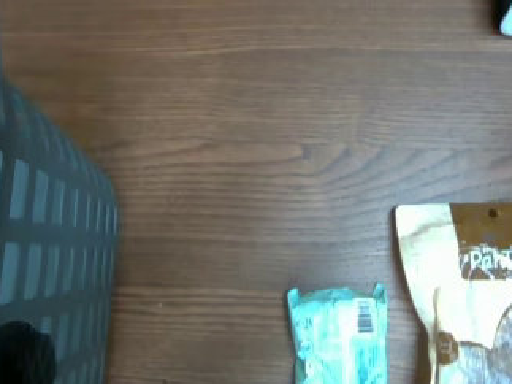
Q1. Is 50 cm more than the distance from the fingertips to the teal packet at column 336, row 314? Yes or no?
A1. Yes.

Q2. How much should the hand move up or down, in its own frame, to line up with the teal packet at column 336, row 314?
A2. 19.9 cm down.

